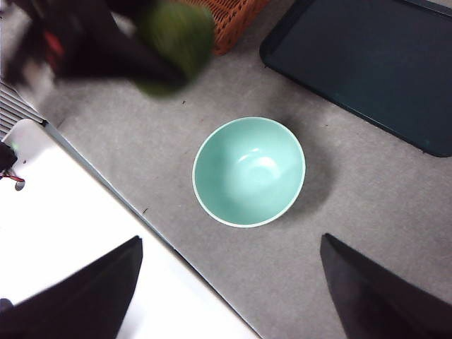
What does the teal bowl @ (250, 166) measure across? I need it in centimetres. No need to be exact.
Approximately 12 centimetres.

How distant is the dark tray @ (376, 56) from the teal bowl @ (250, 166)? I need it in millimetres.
Approximately 198 millimetres.

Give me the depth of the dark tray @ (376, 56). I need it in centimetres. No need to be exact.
Approximately 38 centimetres.

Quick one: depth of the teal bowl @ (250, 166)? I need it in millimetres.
Approximately 380 millimetres.

